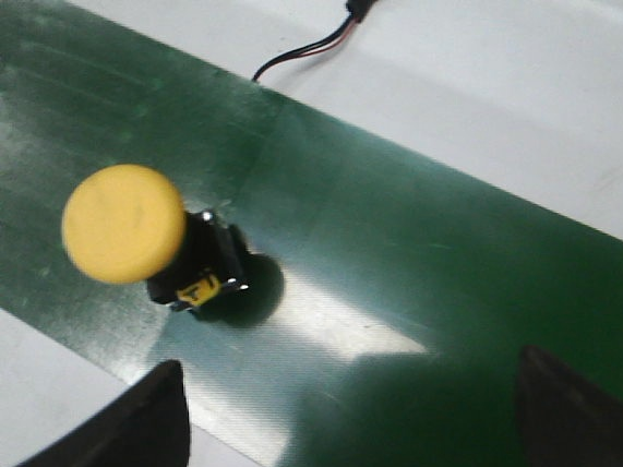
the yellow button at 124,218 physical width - 1.4 inches
